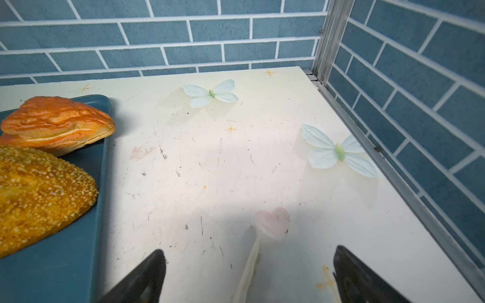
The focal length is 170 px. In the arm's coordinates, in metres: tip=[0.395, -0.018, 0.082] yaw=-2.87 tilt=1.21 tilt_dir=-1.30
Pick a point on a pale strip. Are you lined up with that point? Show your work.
Pale strip: pixel (248, 278)
Spot straight below the gripper: (245, 281)
Gap right in the image: about 0.002 m
Gap up in the image: about 0.001 m
Image right, in the arm's axes = (cos(yaw), sin(yaw)) = (cos(-2.87), sin(-2.87)) = (-0.963, -0.268)
Image up, in the arm's axes = (-sin(yaw), cos(yaw)) = (0.268, -0.963)
Move = gap right * image right + gap up * image up = 0.002 * (-0.963, -0.268) + 0.001 * (0.268, -0.963) = (-0.002, -0.001) m
Goal = tip + move = (0.395, -0.018) + (-0.002, -0.001) = (0.393, -0.019) m
Length of the move = sqrt((-0.002)^2 + (-0.001)^2) = 0.002 m
Lined up (within 0.02 m)? 0.002 < 0.02, so yes
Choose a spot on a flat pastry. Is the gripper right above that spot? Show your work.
Flat pastry: pixel (55, 123)
Spot straight below the gripper: (245, 281)
Gap right in the image: about -0.225 m
Gap up in the image: about 0.140 m
Image right, in the arm's axes = (cos(yaw), sin(yaw)) = (cos(-2.87), sin(-2.87)) = (-0.963, -0.268)
Image up, in the arm's axes = (-sin(yaw), cos(yaw)) = (0.268, -0.963)
Move = gap right * image right + gap up * image up = -0.225 * (-0.963, -0.268) + 0.140 * (0.268, -0.963) = (0.254, -0.075) m
Goal = tip + move = (0.395, -0.018) + (0.254, -0.075) = (0.649, -0.093) m
Length of the move = sqrt(0.254^2 + (-0.075)^2) = 0.265 m
Lined up (within 0.02 m)? 0.265 >= 0.02, so no
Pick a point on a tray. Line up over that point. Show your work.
Tray: pixel (52, 262)
Spot straight below the gripper: (245, 281)
Gap right in the image: about -0.169 m
Gap up in the image: about 0.013 m
Image right, in the arm's axes = (cos(yaw), sin(yaw)) = (cos(-2.87), sin(-2.87)) = (-0.963, -0.268)
Image up, in the arm's axes = (-sin(yaw), cos(yaw)) = (0.268, -0.963)
Move = gap right * image right + gap up * image up = -0.169 * (-0.963, -0.268) + 0.013 * (0.268, -0.963) = (0.166, 0.033) m
Goal = tip + move = (0.395, -0.018) + (0.166, 0.033) = (0.561, 0.015) m
Length of the move = sqrt(0.166^2 + 0.033^2) = 0.169 m
Lined up before the move (within 0.02 m)? 0.169 >= 0.02, so no
